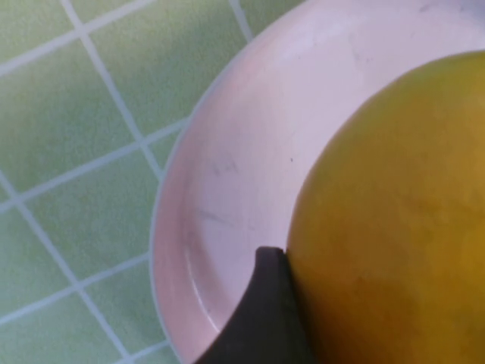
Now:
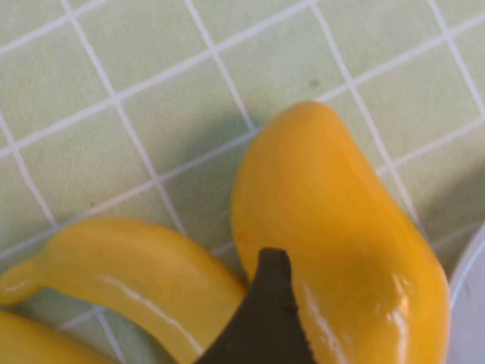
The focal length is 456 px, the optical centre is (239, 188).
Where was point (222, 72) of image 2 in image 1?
out of view
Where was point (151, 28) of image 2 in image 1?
out of view
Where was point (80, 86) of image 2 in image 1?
out of view
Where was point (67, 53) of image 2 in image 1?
out of view
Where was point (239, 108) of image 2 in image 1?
out of view
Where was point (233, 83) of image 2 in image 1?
out of view
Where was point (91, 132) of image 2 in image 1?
out of view
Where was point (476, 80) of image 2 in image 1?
out of view
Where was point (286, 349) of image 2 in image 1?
on the gripper
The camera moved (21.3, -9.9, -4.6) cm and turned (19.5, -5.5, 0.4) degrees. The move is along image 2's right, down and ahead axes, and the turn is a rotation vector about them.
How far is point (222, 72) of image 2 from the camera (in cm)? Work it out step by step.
In image 1: out of view, so can't triangulate
Estimated depth ≈ 19.5 cm
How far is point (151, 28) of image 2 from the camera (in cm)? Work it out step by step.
In image 1: out of view, so can't triangulate
Estimated depth ≈ 19.5 cm
